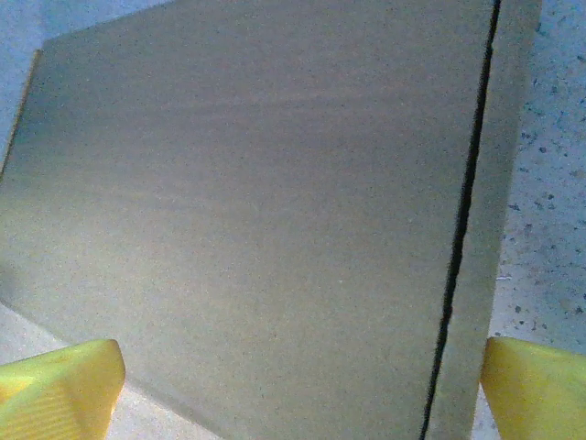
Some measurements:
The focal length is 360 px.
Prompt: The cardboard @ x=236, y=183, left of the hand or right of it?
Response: left

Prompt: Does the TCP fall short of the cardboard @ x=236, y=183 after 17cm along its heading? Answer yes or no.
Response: no

